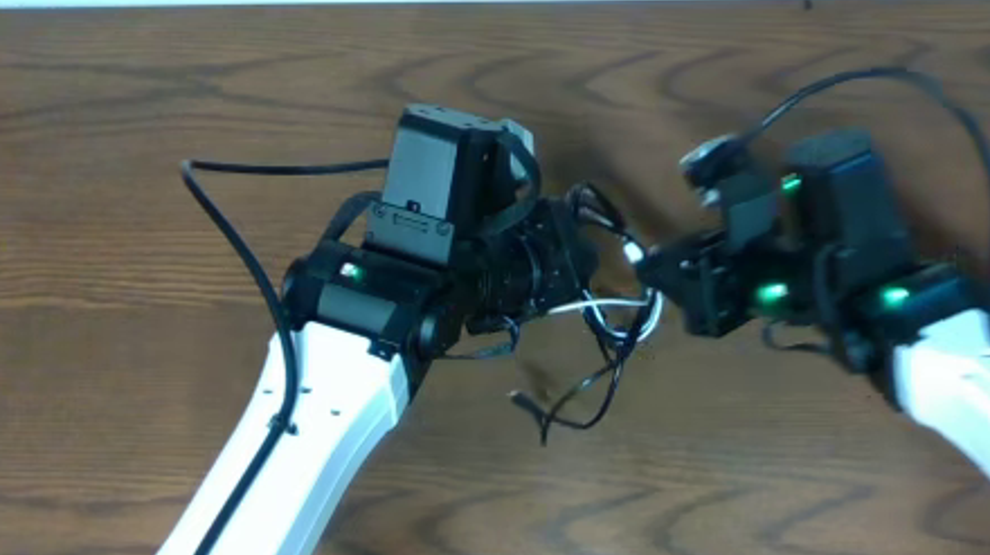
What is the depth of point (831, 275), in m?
0.667
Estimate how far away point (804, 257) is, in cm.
68.8
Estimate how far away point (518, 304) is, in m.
0.662
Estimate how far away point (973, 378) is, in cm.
54.1
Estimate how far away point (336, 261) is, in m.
0.526
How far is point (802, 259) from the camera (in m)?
0.686
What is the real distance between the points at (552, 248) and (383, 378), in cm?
19.8
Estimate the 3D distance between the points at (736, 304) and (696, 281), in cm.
3.7
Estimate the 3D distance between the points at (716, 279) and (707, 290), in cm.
1.1
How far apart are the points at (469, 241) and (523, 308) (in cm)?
7.5
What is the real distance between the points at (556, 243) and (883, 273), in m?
0.205
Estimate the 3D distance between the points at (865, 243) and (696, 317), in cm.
13.9
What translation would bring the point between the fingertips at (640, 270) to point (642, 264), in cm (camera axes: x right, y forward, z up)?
0.1, -0.9, 0.4
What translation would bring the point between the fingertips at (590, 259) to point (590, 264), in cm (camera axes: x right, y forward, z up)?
0.0, -1.8, -0.5
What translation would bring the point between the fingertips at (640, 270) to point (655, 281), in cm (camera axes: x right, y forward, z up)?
1.1, -1.5, -1.0
